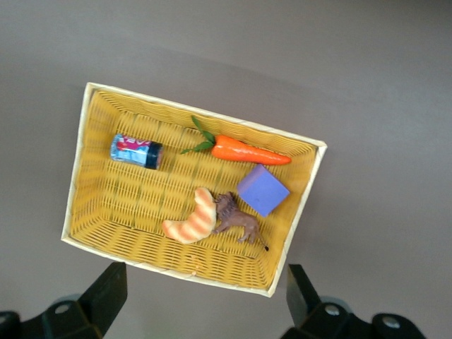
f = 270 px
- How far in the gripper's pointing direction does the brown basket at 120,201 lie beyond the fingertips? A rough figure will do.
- 14 inches
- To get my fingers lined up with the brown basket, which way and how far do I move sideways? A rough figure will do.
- left by 7 inches
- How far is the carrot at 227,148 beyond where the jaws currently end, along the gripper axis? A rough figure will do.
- 12 inches
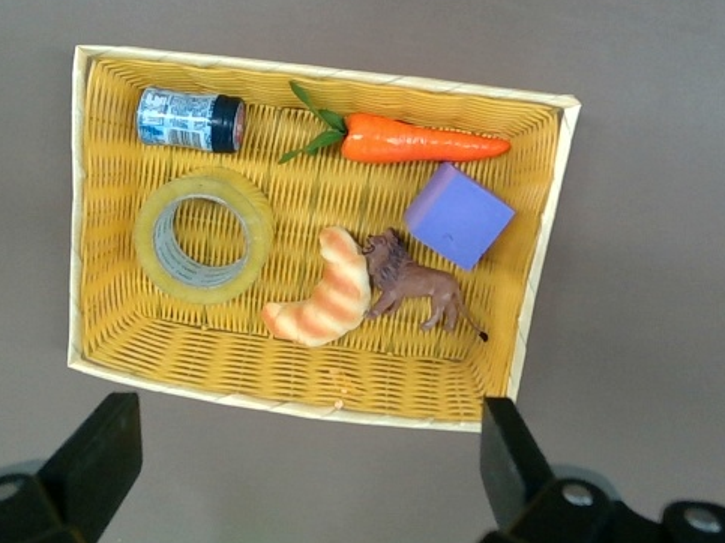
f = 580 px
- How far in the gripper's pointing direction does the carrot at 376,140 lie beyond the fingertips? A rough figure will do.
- 13 inches
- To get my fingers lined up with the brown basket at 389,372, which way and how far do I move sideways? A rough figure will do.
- right by 2 inches
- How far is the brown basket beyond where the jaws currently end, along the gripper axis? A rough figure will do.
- 14 inches
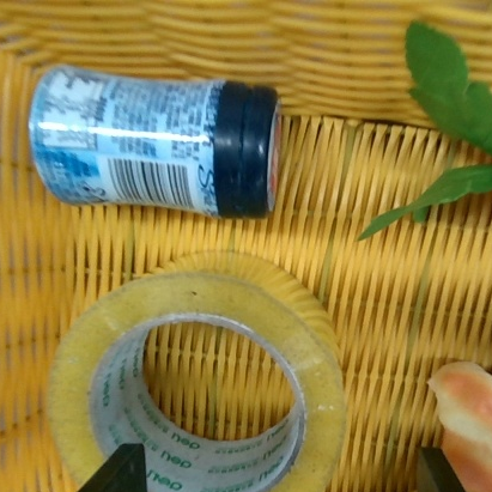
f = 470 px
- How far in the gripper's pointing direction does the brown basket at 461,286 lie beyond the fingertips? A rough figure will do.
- 2 inches
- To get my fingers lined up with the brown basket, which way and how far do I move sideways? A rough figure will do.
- right by 3 inches
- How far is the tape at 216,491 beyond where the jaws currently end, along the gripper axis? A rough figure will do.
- 1 inch
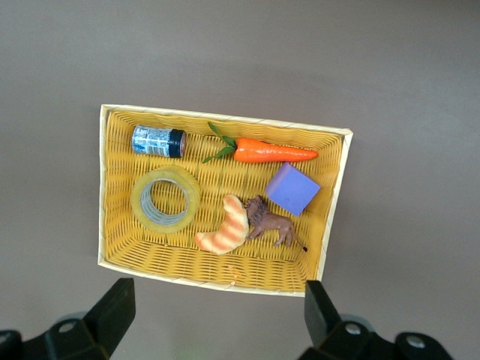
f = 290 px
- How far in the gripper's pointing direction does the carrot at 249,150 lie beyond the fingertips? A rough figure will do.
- 13 inches
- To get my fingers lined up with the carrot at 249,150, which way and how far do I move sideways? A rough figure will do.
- right by 1 inch
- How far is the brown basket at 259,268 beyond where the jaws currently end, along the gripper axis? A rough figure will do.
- 14 inches
